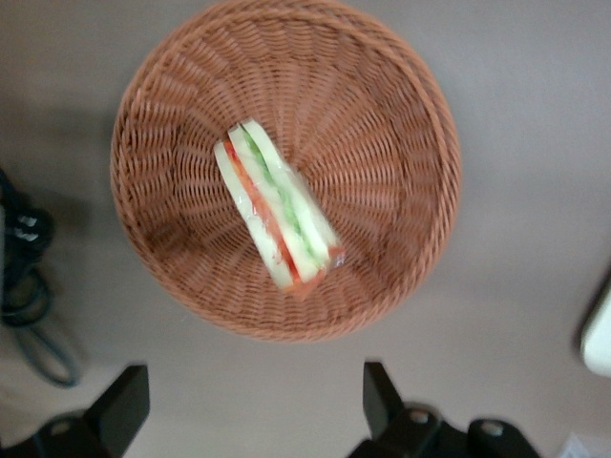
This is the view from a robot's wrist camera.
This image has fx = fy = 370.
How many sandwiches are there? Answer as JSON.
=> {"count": 1}
What's the depth to the sandwich seen at x=278, y=218? Roughly is fine. Don't use digits.
=> two hundred seventy millimetres
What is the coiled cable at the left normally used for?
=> It is normally used to carry power or data between devices.
Which of the two, point x=293, y=229 or the round reddish-brown wicker basket seen at x=382, y=114, is further from the camera?
=> the round reddish-brown wicker basket seen at x=382, y=114
nearer the camera? point x=378, y=438 or point x=524, y=63
=> point x=378, y=438
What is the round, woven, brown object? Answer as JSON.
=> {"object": "wicker basket"}
